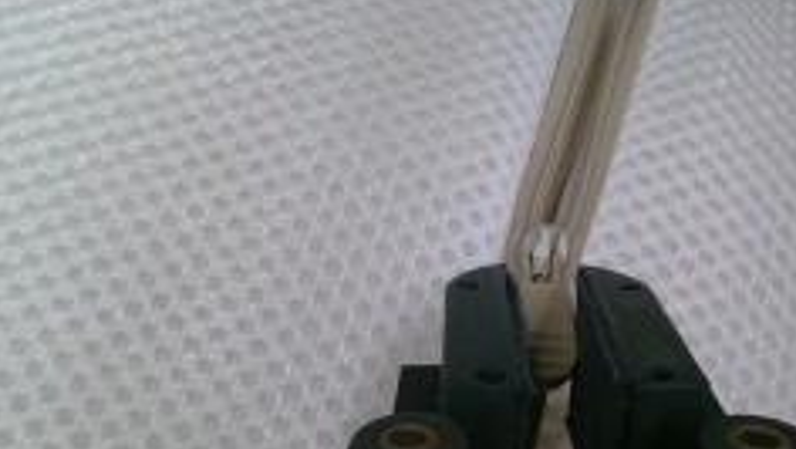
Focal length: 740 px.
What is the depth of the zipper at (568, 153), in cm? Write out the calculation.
Real span ≈ 1.4 cm
Edges: (535, 146), (608, 163)
Span in the image = sqrt((608 - 535)^2 + (163 - 146)^2) = 75 px
Distance from the camera = focal length * real span / span in the image = 740 * 1.4 / 75 = 13.8 cm
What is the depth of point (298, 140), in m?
0.13
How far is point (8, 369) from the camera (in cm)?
10.8
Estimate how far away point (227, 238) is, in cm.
12.1
